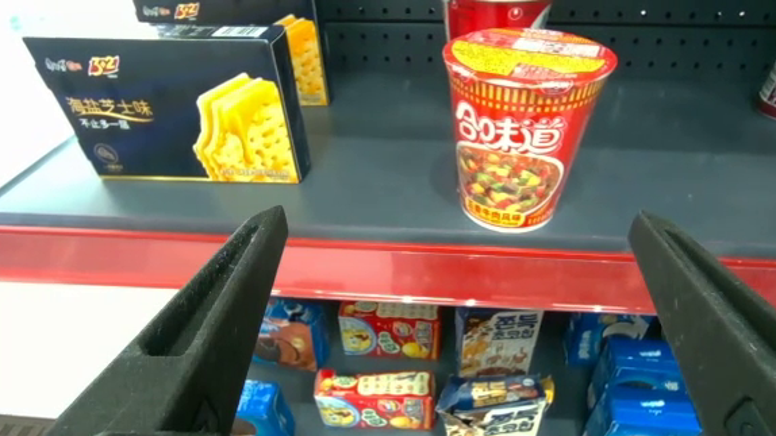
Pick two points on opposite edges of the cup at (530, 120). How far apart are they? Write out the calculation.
True size ≈ 12.3 cm
Edges: (530, 29), (530, 228)
Apparent size = 228 − 29 = 199 px
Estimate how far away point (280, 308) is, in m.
0.600
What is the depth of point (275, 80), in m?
0.278
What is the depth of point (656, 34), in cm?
46.1
